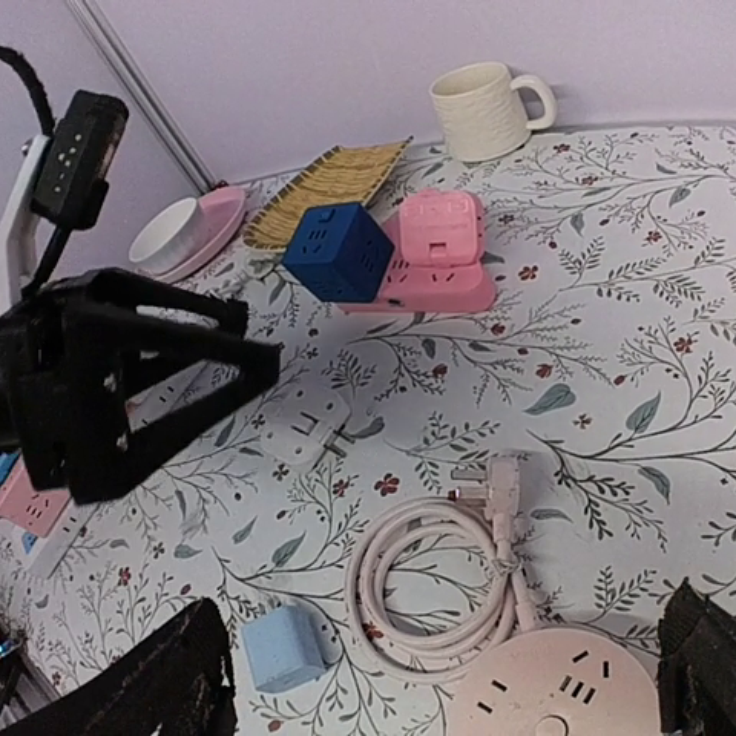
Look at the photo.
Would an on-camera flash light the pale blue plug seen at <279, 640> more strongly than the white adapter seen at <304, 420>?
Yes.

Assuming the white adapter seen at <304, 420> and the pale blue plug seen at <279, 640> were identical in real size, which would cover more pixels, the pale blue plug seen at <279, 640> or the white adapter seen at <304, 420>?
The pale blue plug.

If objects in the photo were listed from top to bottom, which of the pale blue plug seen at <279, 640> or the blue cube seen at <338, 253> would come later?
The pale blue plug.

